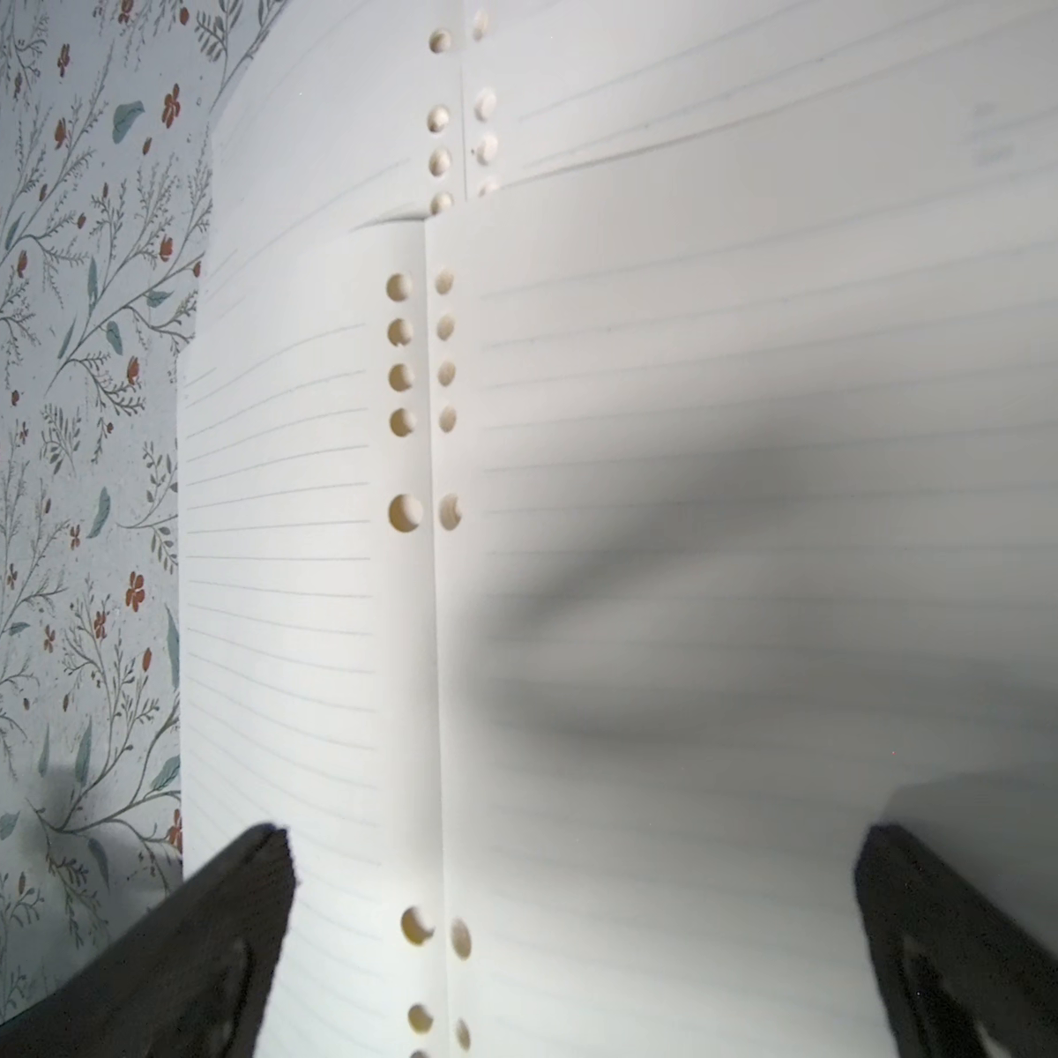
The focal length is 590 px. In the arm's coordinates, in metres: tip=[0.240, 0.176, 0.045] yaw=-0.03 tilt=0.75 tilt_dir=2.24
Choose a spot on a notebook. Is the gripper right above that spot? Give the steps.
Notebook: pixel (815, 420)
Where the gripper would land: (652, 803)
Offset right in the image ≈ 0.032 m
Offset up in the image ≈ 0.068 m
Image right, in the arm's axes = (cos(yaw), sin(yaw)) = (cos(-0.03), sin(-0.03)) = (1.000, -0.030)
Image up, in the arm's axes = (-sin(yaw), cos(yaw)) = (0.030, 1.000)
Move = offset right × image right + offset up × image up = 0.032 × (1.000, -0.030) + 0.068 × (0.030, 1.000) = (0.034, 0.067) m
Target = tip + move = (0.240, 0.176) + (0.034, 0.067) = (0.274, 0.243) m
Distance to move = √(0.034² + 0.067²) = 0.075 m
Lined up (within 0.02 m)? 0.075 ≥ 0.02, so no
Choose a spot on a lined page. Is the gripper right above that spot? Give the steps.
Lined page: pixel (304, 582)
Where the gripper would land: (652, 803)
Offset right in the image ≈ -0.094 m
Offset up in the image ≈ 0.039 m
Image right, in the arm's axes = (cos(yaw), sin(yaw)) = (cos(-0.03), sin(-0.03)) = (1.000, -0.030)
Image up, in the arm's axes = (-sin(yaw), cos(yaw)) = (0.030, 1.000)
Move = offset right × image right + offset up × image up = -0.094 × (1.000, -0.030) + 0.039 × (0.030, 1.000) = (-0.093, 0.042) m
Target = tip + move = (0.240, 0.176) + (-0.093, 0.042) = (0.147, 0.218) m
Distance to move = √((-0.093)² + 0.042²) = 0.102 m
Lined up (within 0.02 m)? 0.102 ≥ 0.02, so no
